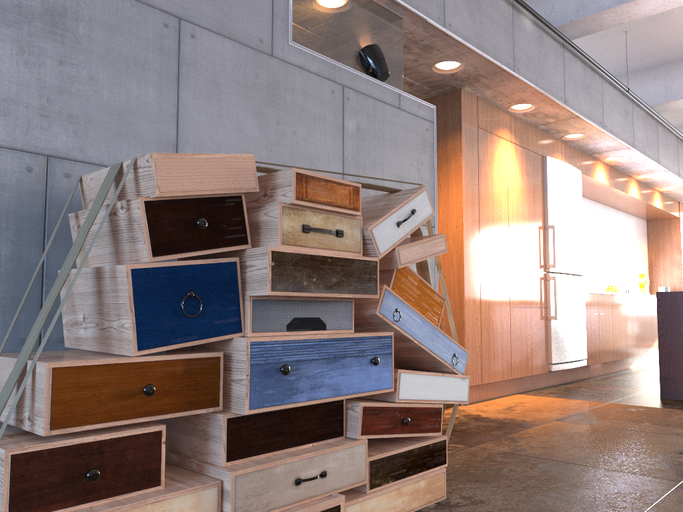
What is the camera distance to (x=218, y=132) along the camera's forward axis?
2622 millimetres

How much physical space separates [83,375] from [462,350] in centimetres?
166

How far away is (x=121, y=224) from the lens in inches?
66.7

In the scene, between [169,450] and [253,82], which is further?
[253,82]

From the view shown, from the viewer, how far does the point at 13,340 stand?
197 centimetres

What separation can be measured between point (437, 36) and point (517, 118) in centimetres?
201

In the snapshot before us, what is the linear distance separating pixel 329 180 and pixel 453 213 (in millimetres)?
3202

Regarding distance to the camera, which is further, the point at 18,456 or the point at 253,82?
the point at 253,82

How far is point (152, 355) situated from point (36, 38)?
1258 millimetres

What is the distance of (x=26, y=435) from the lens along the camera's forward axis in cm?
149

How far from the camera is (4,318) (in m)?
1.95

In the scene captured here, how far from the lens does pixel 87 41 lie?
7.24 ft

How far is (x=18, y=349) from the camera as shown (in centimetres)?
198

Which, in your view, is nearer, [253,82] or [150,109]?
[150,109]

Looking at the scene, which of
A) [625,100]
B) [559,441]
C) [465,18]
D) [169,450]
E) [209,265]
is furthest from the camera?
[625,100]

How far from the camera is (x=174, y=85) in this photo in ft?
8.11

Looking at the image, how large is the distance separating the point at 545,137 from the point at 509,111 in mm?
858

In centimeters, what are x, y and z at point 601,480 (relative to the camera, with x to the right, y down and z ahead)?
(108, 98, 273)

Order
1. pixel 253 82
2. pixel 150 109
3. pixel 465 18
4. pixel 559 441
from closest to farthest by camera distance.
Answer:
pixel 150 109 → pixel 253 82 → pixel 559 441 → pixel 465 18

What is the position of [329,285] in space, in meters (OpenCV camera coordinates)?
(-0.12, 0.05, 1.99)

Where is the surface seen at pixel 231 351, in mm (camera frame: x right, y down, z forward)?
(-418, 256, 1824)

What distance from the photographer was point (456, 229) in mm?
5059

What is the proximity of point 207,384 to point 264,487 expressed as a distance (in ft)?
1.17
